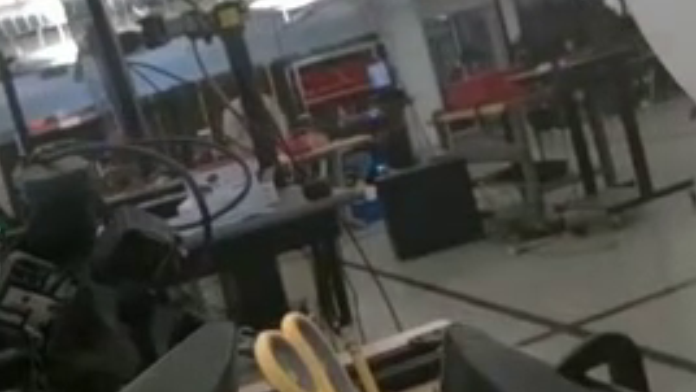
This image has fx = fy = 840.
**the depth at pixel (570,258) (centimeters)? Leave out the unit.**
443.7

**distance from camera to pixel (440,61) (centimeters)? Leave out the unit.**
513.6

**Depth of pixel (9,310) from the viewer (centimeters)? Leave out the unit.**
57.0

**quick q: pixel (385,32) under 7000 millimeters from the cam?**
Yes.

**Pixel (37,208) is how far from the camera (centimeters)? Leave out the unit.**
62.1

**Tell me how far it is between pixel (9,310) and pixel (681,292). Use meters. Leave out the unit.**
3.409

